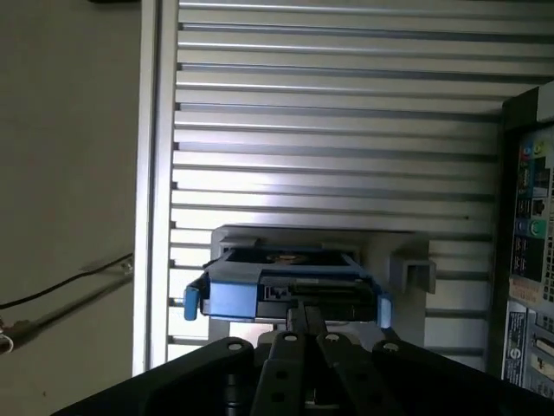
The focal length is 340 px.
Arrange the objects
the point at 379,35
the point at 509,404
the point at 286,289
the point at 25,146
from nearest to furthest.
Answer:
the point at 509,404 → the point at 286,289 → the point at 379,35 → the point at 25,146

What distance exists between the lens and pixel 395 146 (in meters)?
0.339

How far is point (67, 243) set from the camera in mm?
1167

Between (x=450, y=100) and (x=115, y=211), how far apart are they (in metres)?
1.111

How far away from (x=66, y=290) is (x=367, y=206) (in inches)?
47.16

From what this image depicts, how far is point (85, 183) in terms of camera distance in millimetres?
1166

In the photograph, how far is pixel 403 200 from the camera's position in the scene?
0.341m

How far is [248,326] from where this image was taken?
32.9 centimetres

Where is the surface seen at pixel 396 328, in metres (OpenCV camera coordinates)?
(0.119, 0.116, 0.340)

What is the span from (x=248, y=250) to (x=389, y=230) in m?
0.145

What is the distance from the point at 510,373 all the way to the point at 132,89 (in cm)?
125.0

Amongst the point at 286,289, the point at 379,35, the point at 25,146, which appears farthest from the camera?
the point at 25,146

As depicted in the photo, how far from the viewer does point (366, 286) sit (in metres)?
0.201

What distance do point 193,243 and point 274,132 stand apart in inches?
5.48

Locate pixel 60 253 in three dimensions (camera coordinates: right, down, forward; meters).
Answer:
(-0.743, 0.140, 1.167)

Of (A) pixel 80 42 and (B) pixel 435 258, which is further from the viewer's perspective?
(A) pixel 80 42

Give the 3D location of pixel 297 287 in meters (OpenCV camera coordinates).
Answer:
(0.012, 0.043, 0.197)

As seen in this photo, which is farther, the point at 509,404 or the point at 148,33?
the point at 148,33

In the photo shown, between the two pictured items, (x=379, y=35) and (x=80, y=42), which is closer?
(x=379, y=35)

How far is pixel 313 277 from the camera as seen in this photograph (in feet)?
0.706

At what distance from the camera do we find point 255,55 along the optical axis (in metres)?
0.342

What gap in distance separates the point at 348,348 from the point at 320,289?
0.319 feet

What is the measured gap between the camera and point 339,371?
0.084m
